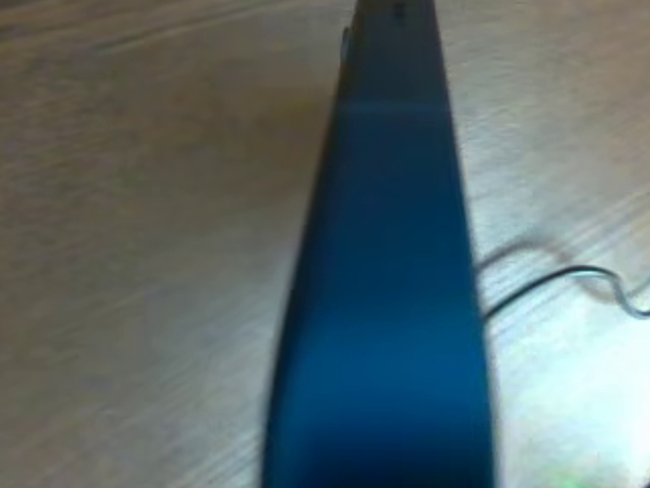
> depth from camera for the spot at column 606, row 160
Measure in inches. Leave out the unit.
12.0
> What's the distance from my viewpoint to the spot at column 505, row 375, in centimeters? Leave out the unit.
31.4
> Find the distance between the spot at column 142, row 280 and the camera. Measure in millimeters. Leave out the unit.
181
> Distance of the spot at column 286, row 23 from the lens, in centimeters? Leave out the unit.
18.1
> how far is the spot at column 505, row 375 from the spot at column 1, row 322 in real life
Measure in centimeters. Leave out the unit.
22.8
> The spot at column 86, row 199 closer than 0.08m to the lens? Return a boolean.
False
